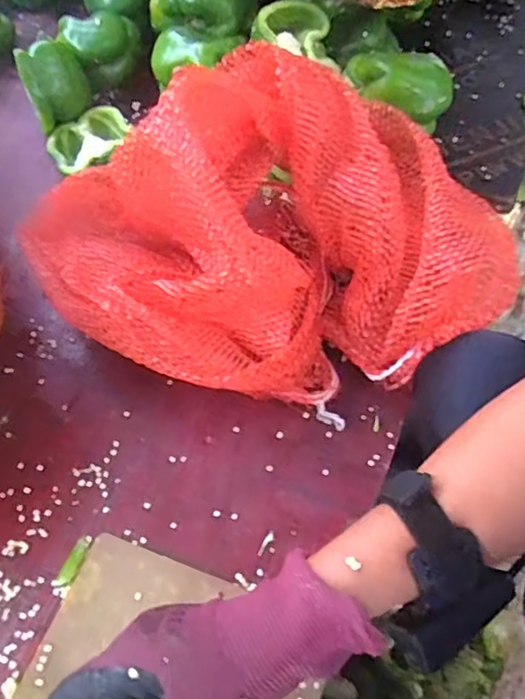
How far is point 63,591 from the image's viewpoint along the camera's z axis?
41.8cm

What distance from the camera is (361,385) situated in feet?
1.616

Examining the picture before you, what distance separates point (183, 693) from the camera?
0.883 ft

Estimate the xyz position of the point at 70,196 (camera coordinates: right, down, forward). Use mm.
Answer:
(-164, -129, 520)

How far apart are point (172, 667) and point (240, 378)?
20.4 centimetres

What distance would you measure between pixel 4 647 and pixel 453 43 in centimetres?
73.7

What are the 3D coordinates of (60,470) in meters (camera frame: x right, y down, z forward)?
(-0.159, 0.096, 0.469)

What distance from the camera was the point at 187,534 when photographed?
1.427 feet

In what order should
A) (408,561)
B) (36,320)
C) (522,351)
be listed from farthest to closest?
(36,320)
(522,351)
(408,561)

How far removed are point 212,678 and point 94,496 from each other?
21.6 centimetres

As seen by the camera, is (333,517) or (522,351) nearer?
(522,351)

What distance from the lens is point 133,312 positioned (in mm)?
433

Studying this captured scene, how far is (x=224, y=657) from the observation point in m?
0.276

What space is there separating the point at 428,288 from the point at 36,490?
33.1cm

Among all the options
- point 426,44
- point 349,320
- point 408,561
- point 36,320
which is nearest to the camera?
point 408,561

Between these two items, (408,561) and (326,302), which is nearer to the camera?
(408,561)

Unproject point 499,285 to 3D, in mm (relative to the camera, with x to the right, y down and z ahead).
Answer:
(166, -44, 433)

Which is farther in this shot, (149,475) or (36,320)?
(36,320)

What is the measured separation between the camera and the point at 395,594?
0.964 feet

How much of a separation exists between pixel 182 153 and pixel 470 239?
0.207 meters

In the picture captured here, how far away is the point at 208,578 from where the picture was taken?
0.419 meters

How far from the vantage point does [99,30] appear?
0.655 metres

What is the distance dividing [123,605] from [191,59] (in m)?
0.507
